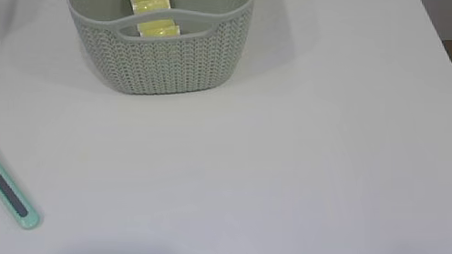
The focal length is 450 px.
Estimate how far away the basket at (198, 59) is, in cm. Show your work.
Real size ≈ 13.2 cm
Edges: (82, 40), (244, 40)
Size in pixels = 244 - 82 = 162 px
Distance = focal length × real size / size in pixels = 450 × 13.2 / 162 = 36.7 cm
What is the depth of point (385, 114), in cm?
40.5
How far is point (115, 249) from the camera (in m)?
0.337
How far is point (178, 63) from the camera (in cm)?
37.1
